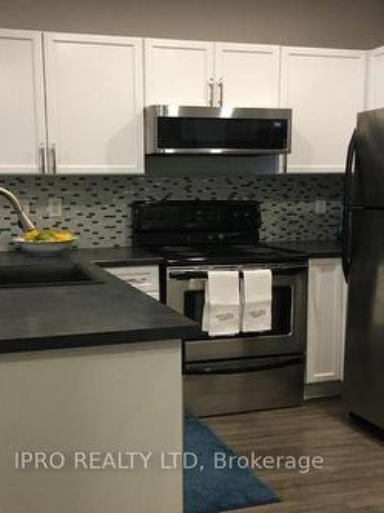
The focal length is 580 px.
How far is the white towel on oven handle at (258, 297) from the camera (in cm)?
321.7
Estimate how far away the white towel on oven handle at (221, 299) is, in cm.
316.4
